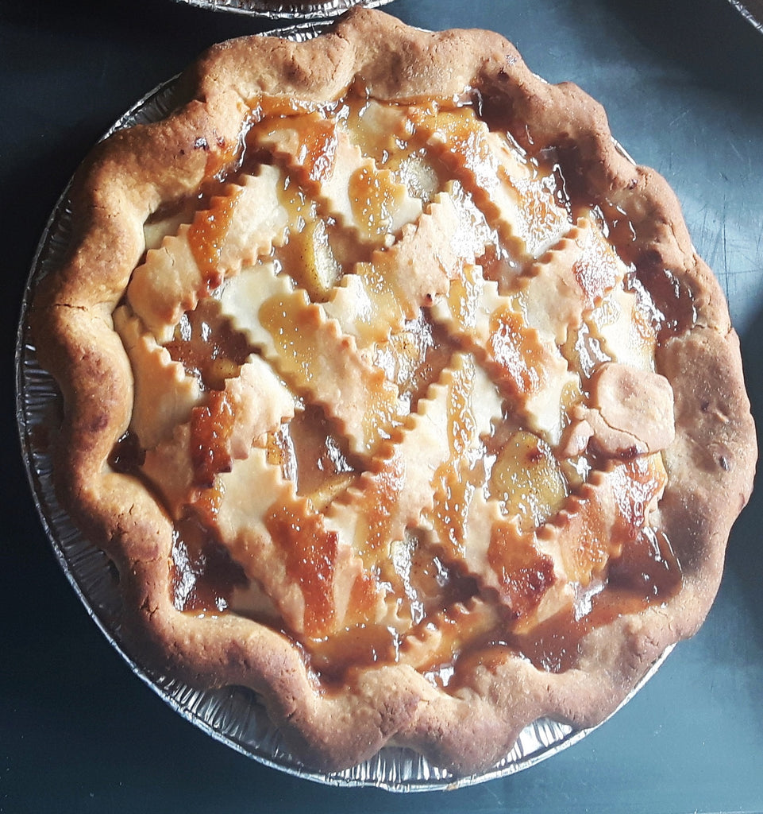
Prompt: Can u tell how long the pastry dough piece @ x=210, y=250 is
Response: Probably 2.3 inches.

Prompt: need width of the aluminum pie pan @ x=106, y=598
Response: 8.8 inches wide.

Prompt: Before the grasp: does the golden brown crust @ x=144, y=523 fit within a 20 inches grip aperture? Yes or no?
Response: yes

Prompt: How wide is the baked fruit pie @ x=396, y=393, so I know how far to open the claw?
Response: About 9.7 inches.

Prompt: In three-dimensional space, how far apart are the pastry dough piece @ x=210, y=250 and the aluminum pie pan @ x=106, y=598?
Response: approx 4.4 inches

